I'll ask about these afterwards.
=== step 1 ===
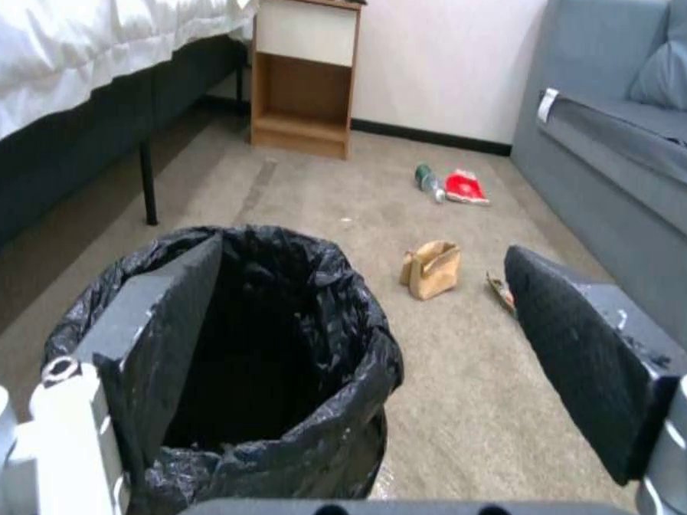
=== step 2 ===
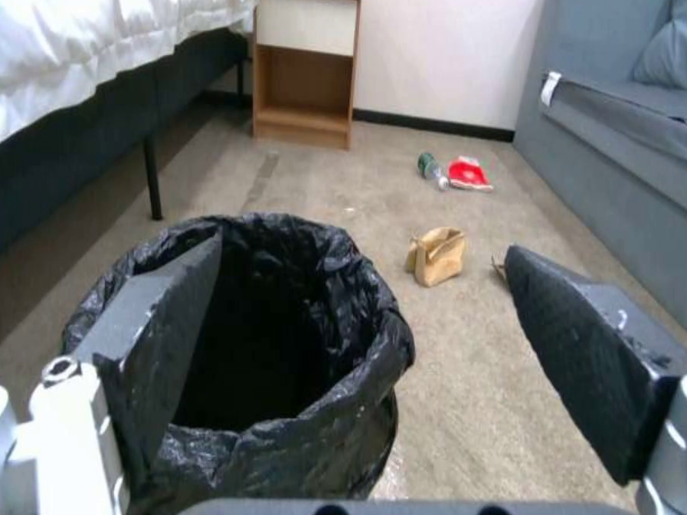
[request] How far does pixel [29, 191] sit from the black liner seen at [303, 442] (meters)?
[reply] 0.51 m
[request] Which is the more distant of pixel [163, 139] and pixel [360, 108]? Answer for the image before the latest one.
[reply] pixel [360, 108]
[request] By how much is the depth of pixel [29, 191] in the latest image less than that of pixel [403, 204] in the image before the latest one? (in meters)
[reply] 0.79 m
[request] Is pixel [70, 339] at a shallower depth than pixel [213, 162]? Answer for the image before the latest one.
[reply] yep
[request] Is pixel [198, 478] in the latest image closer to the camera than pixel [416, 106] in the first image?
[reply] yep
